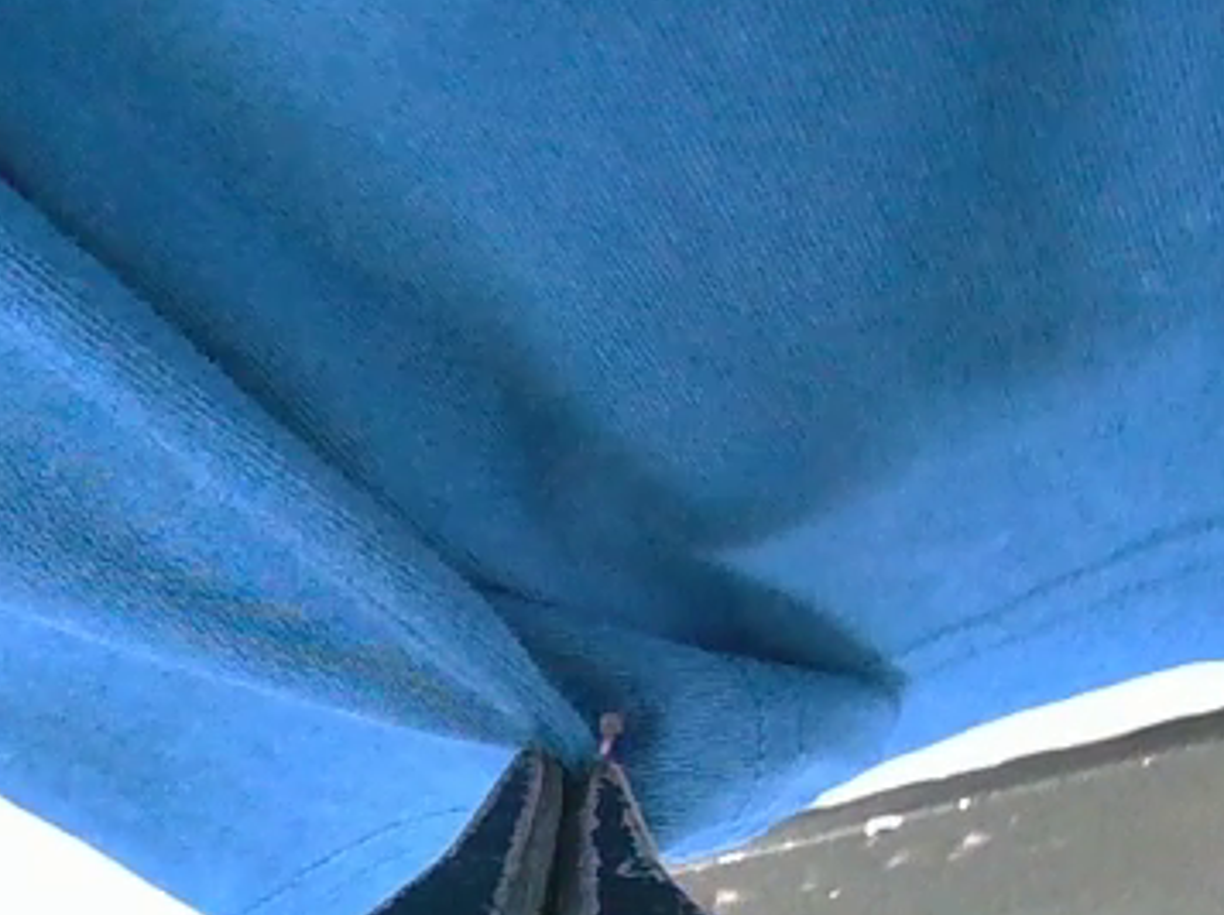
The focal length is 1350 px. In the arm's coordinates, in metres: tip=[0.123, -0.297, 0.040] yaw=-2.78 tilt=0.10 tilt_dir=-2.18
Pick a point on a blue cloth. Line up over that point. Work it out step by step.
Blue cloth: pixel (735, 241)
Going straight down, the gripper lands at: (567, 684)
Error right in the image ~ 0.018 m
Error up in the image ~ 0.051 m
Image right, in the arm's axes = (cos(yaw), sin(yaw)) = (cos(-2.78), sin(-2.78)) = (-0.935, -0.354)
Image up, in the arm's axes = (-sin(yaw), cos(yaw)) = (0.354, -0.935)
Move = error right * image right + error up * image up = 0.018 * (-0.935, -0.354) + 0.051 * (0.354, -0.935) = (0.001, -0.054) m
Goal = tip + move = (0.123, -0.297) + (0.001, -0.054) = (0.124, -0.351) m
Distance to move = sqrt(0.001**2 + (-0.054)**2) = 0.054 m
Lined up before moving (within 0.02 m)? 0.054 >= 0.02, so no
